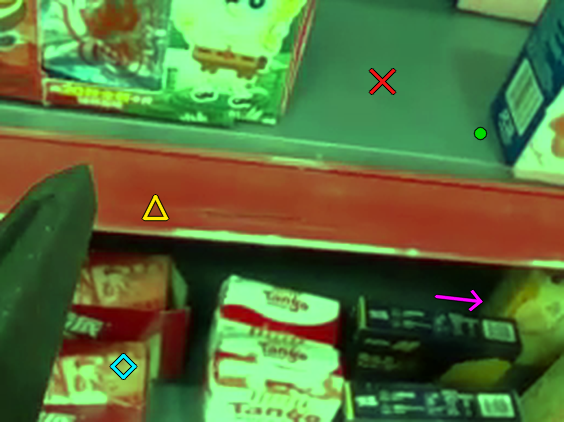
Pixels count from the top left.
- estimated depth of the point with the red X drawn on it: 373 millimeters
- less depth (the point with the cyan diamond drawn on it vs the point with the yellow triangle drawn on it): the point with the yellow triangle drawn on it
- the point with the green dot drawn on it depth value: 359 millimeters
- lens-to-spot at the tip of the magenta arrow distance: 770 millimeters
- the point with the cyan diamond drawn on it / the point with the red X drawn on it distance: 325 millimeters
